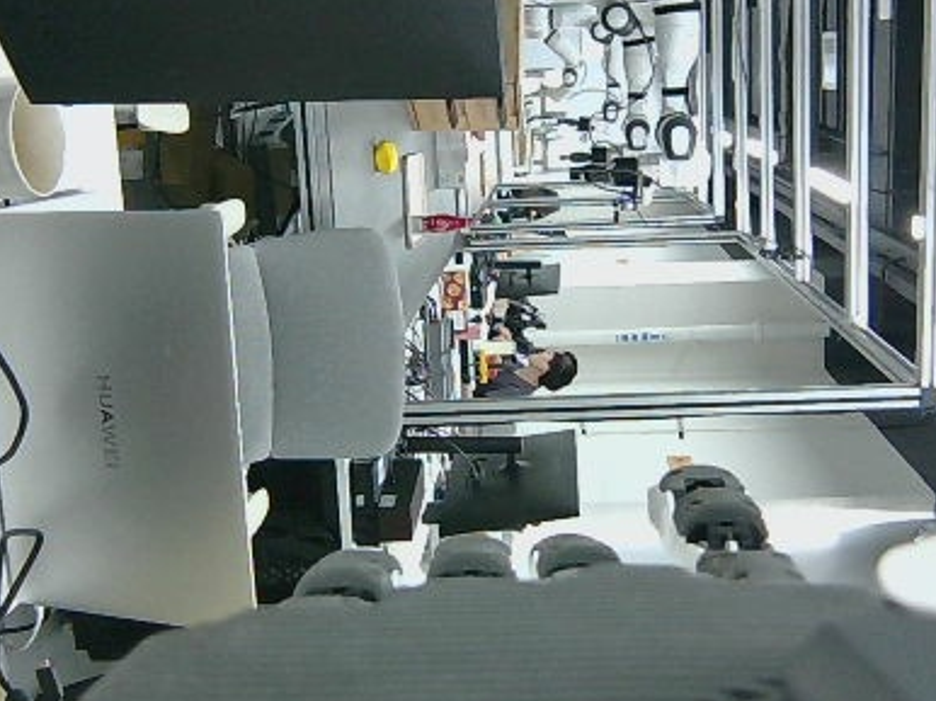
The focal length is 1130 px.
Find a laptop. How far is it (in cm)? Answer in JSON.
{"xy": [112, 420], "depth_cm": 82.0}
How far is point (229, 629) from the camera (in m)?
0.106
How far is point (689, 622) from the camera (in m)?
0.101
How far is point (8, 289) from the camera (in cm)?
80.4
